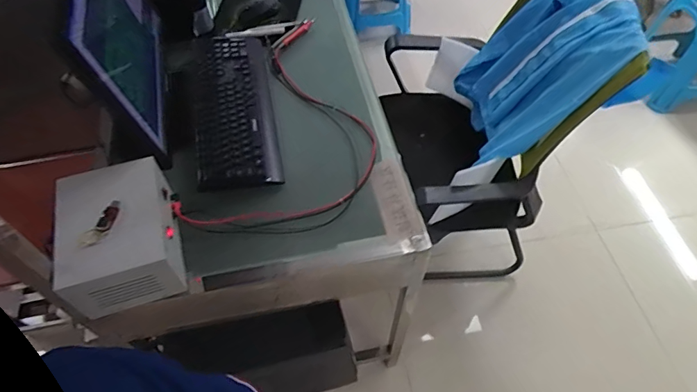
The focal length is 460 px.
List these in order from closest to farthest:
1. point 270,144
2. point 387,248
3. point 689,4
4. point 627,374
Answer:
point 387,248 < point 270,144 < point 627,374 < point 689,4

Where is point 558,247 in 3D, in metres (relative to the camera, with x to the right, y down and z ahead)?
(0.751, 0.182, 1.638)

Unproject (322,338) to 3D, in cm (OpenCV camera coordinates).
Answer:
(-5.3, 28.8, 92.8)

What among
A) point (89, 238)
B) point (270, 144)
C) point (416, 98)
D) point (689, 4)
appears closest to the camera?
point (89, 238)

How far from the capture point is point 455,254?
155.5cm

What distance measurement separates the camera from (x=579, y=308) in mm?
1636

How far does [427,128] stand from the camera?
137.1cm

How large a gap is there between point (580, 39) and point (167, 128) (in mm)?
848

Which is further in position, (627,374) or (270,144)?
(627,374)

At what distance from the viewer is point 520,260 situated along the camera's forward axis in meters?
1.468

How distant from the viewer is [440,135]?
1.376 meters

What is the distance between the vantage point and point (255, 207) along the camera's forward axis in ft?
2.695

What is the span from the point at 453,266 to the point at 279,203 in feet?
2.946

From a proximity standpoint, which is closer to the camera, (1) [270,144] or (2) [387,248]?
(2) [387,248]

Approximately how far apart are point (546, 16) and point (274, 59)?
2.039 ft

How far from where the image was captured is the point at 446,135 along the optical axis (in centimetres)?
138.4

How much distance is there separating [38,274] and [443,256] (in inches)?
47.53

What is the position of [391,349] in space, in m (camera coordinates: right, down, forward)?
(0.118, 0.424, 1.265)

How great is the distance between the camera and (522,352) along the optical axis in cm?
171.6

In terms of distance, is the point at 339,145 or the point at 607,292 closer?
the point at 339,145

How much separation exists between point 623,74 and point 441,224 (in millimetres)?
514

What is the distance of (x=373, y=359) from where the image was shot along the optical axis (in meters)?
1.288

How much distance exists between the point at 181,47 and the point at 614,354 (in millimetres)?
1666
